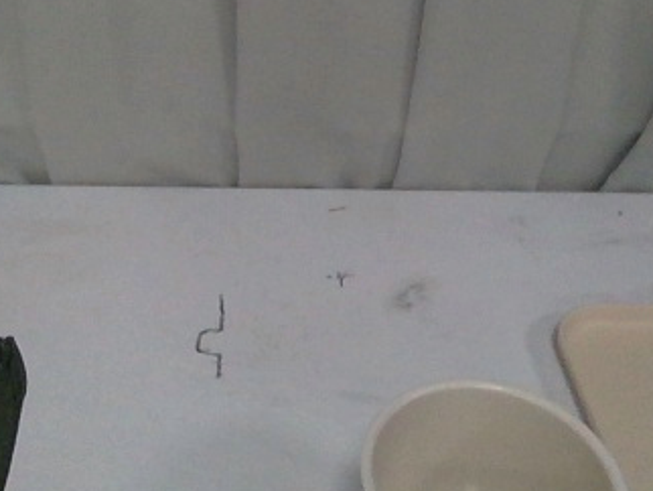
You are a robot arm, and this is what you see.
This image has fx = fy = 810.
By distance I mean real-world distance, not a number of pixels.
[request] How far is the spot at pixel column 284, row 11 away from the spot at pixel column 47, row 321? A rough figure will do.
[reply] They're about 242 millimeters apart.
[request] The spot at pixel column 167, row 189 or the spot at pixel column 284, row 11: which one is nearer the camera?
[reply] The spot at pixel column 284, row 11, it seems.
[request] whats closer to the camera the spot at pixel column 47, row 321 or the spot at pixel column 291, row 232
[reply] Looks like the spot at pixel column 47, row 321.
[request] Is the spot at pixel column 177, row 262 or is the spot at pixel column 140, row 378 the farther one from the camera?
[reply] The spot at pixel column 177, row 262.
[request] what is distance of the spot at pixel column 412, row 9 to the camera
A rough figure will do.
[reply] I'd estimate 504 millimeters.
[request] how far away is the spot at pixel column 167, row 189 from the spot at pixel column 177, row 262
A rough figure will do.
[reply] Looks like 90 millimeters.
